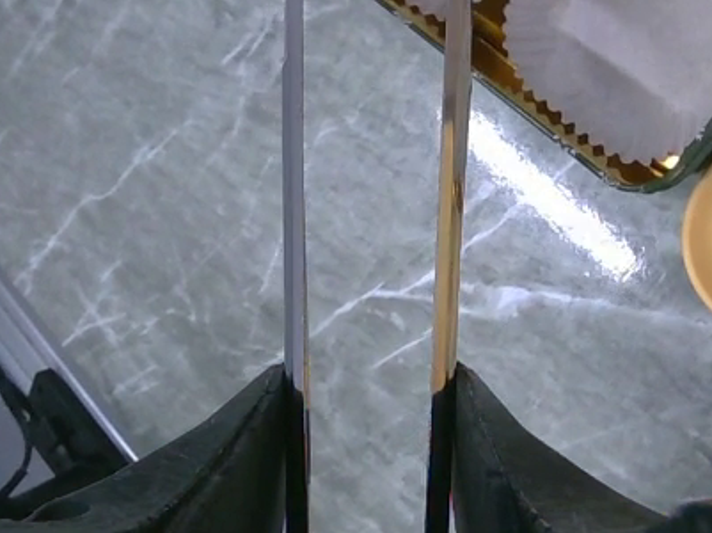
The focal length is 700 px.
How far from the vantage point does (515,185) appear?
264mm

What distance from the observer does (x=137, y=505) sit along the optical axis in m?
0.077

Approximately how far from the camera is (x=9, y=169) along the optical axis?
0.477m

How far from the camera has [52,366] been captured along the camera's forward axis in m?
0.499

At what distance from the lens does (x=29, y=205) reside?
0.474 meters

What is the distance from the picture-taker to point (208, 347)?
1.292 ft

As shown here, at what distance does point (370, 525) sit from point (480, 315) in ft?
0.442

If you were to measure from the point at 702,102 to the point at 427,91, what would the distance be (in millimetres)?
105

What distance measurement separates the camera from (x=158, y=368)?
427 mm

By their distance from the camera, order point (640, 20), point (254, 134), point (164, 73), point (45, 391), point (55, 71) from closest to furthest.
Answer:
1. point (640, 20)
2. point (254, 134)
3. point (164, 73)
4. point (55, 71)
5. point (45, 391)

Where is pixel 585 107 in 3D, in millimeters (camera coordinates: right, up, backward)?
(75, 52, -225)

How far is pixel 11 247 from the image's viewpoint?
0.499m

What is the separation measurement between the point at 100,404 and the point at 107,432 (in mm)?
20

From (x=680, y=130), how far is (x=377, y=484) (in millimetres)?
215

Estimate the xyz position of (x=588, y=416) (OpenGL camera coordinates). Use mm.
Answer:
(91, -58, -265)

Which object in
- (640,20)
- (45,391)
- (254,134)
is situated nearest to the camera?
(640,20)

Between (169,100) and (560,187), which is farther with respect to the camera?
(169,100)

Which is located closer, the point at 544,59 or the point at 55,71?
the point at 544,59

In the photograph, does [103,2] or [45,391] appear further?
[45,391]

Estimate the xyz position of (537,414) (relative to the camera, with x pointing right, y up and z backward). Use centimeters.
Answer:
(7.4, -6.0, -27.8)

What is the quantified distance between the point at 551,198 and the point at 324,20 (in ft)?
0.409

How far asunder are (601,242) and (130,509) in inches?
8.27

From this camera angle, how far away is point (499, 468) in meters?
0.087
